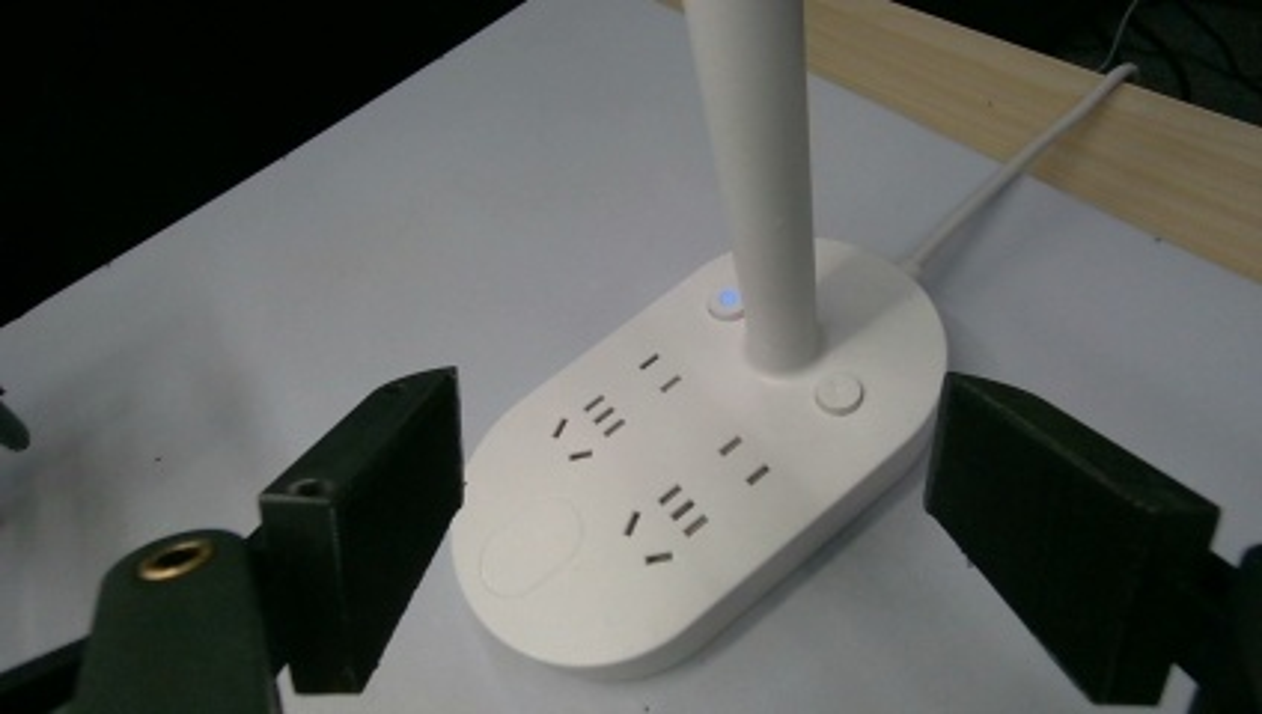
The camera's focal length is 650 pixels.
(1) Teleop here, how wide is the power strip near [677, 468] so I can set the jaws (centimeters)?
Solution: 10.0 cm, roughly.
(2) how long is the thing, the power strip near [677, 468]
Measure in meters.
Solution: 0.176 m or so.
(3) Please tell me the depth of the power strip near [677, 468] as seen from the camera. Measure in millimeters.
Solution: Approximately 202 mm.
